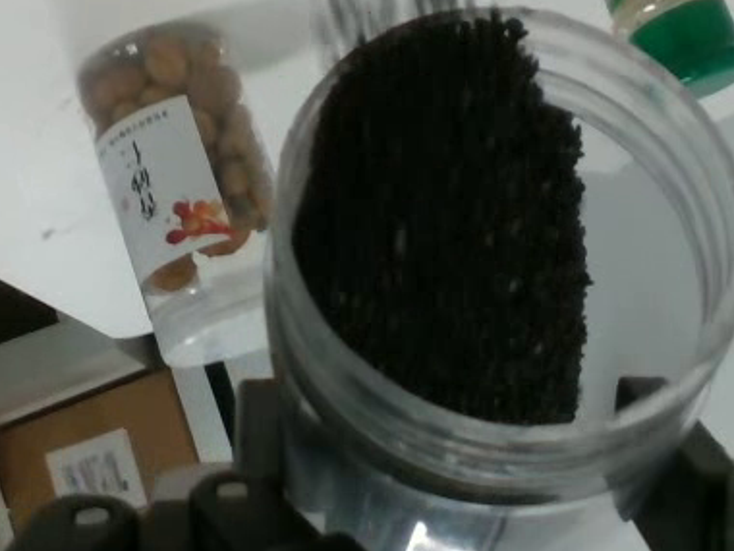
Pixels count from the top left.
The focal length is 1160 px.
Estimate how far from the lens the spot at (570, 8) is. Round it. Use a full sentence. The spot at (570, 8) lies at roughly 0.57 m from the camera.
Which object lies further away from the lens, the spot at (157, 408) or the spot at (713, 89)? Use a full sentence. Between the spot at (157, 408) and the spot at (713, 89), the one lying at greater depth is the spot at (157, 408).
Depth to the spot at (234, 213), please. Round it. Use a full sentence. The distance from the camera to the spot at (234, 213) is 0.42 m.
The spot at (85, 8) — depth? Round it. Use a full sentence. The z-distance from the camera to the spot at (85, 8) is 0.41 m.
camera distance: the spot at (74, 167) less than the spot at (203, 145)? No
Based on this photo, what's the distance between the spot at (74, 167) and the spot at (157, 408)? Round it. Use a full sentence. In the real scene, the spot at (74, 167) and the spot at (157, 408) are separated by 0.85 m, point to point.
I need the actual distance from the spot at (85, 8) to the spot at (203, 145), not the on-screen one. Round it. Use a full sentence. The actual distance between the spot at (85, 8) and the spot at (203, 145) is close to 0.06 m.
